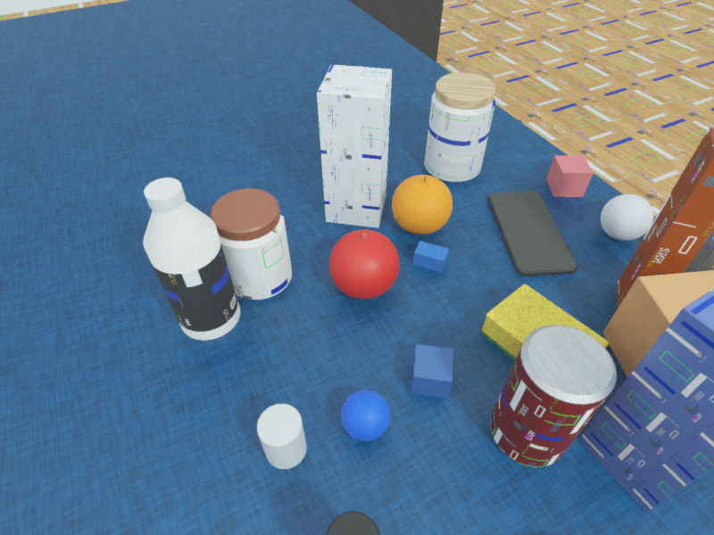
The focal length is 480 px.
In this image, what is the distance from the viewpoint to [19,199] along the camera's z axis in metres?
0.665

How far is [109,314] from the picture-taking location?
1.732 feet

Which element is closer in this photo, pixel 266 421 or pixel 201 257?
pixel 266 421

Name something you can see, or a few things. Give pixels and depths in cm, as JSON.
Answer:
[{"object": "can", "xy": [551, 394], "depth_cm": 33.0}, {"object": "block", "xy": [432, 371], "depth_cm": 44.2}, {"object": "phone", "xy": [530, 234], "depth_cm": 60.0}, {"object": "ball", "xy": [626, 217], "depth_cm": 56.5}]

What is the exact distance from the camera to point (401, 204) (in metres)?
0.575

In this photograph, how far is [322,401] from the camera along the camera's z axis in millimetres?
455

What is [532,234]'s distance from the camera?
600 millimetres

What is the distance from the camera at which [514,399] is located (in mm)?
370

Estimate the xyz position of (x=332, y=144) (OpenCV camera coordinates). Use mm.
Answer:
(-28, -138, 541)

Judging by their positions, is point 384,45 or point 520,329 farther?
point 384,45

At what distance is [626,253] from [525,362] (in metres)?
0.330

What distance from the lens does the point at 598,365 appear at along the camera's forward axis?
0.341m

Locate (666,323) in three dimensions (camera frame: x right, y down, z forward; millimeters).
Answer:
(264, 48, 410)

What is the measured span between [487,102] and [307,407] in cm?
42.7

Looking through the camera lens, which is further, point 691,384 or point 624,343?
point 624,343

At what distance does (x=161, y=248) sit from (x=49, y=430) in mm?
201

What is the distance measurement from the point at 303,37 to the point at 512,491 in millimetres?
971

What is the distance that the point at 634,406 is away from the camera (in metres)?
0.354
